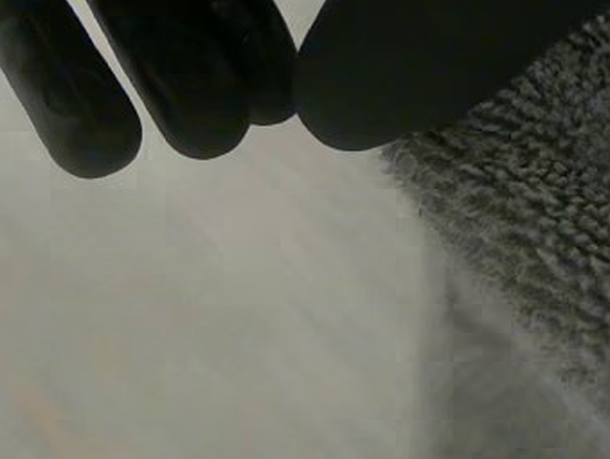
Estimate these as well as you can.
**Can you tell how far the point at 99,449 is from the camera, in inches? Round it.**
22 in

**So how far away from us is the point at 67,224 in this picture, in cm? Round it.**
59 cm

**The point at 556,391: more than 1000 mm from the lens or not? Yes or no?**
no

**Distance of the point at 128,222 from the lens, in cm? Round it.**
59 cm

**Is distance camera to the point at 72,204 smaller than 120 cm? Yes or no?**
yes

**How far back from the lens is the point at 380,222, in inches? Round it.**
23 in

